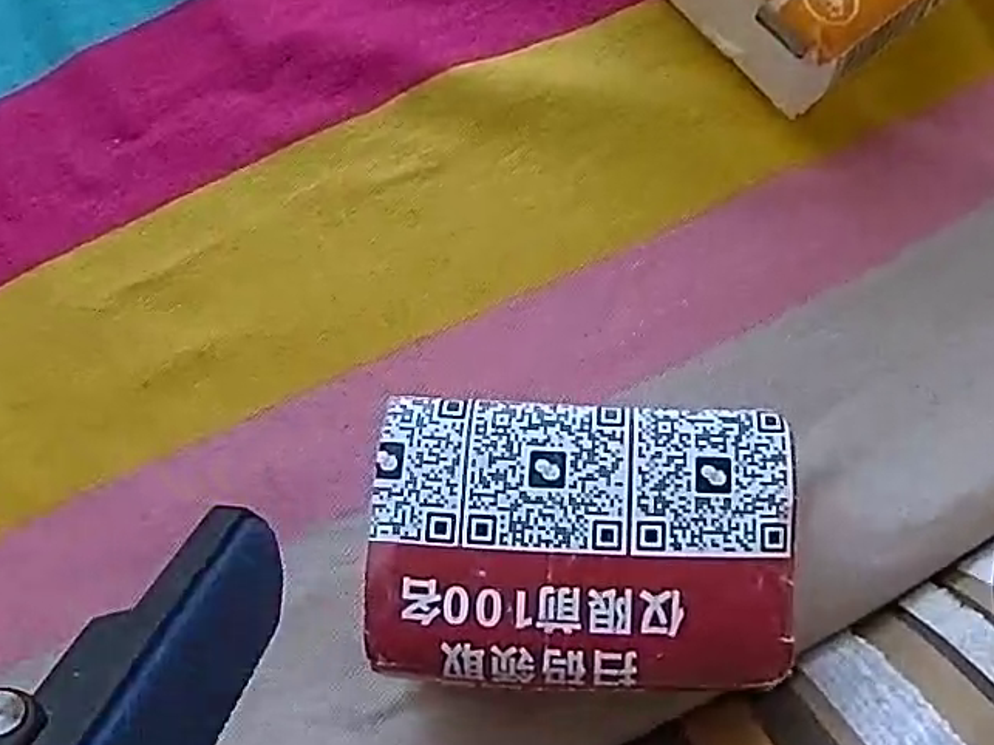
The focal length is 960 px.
Compared with the multicoloured striped cloth at (28, 16), the red pack sits to the right in the photo.
Compared with the multicoloured striped cloth at (28, 16), the red pack is, in distance from the camera, closer.
The vertical direction in the picture that takes the red pack to the multicoloured striped cloth at (28, 16) is up.
